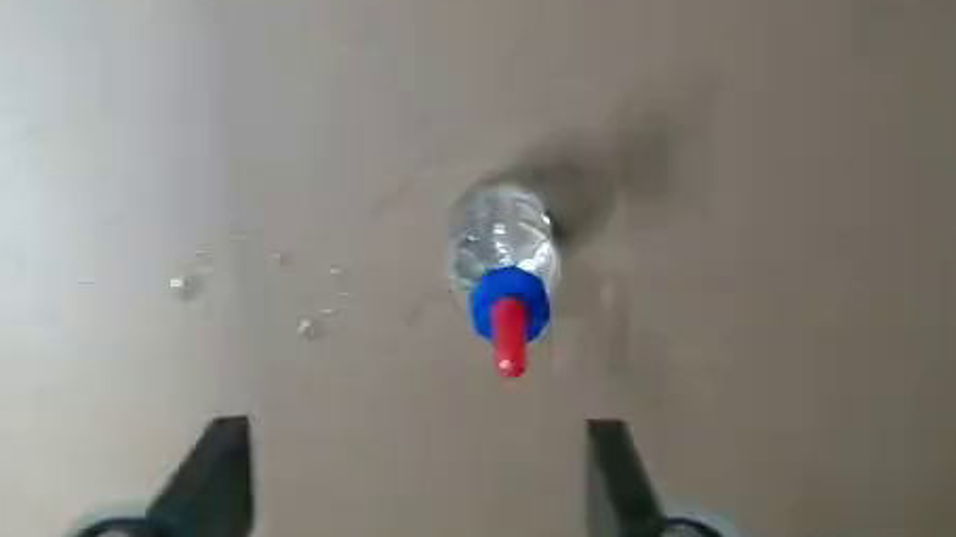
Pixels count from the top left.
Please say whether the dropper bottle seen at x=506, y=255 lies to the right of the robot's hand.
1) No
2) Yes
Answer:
2
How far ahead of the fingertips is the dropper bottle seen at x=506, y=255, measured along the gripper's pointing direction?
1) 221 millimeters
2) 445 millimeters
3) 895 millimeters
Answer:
1
